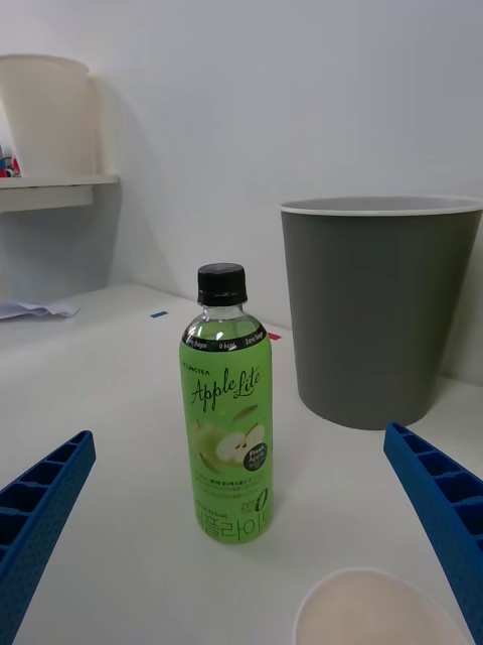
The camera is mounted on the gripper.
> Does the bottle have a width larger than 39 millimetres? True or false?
True.
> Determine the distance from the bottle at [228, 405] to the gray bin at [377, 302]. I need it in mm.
189 millimetres.
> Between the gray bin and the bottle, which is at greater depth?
The gray bin.
